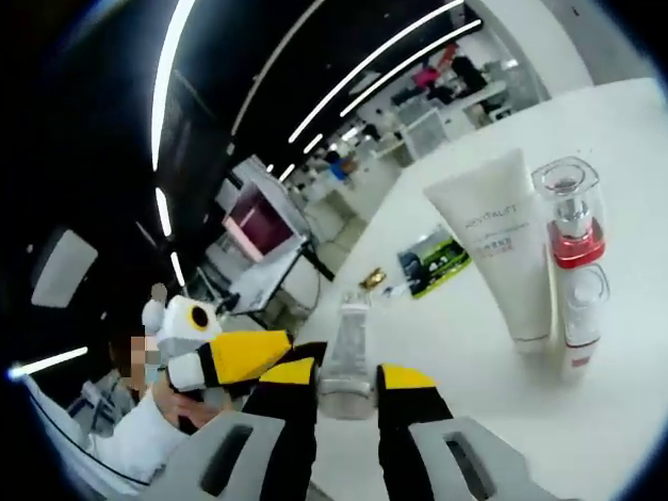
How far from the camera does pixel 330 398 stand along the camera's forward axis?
8.3cm

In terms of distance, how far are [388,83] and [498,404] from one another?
4.251 m

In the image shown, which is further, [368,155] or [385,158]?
[368,155]

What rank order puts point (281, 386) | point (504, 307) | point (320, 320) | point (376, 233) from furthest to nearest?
point (376, 233) > point (320, 320) > point (504, 307) > point (281, 386)

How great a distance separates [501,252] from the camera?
0.104 metres

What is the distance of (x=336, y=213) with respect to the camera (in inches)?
152.61

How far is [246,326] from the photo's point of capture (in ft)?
5.317

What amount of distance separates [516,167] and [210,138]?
0.566 m

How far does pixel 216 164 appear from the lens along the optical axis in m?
0.491

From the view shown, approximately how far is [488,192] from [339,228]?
390.9 cm

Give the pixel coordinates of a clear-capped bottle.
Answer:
(347, 360)

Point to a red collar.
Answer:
[573, 264]

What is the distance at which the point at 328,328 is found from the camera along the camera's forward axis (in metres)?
0.455

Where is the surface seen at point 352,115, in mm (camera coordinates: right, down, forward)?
(290, -2486, 3619)

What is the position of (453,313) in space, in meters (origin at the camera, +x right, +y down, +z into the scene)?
(0.155, 0.082, 0.257)

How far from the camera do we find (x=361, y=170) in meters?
2.664

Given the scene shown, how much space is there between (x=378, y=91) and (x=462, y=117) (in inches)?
86.64

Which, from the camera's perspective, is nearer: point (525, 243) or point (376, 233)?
point (525, 243)

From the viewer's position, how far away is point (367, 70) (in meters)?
2.971
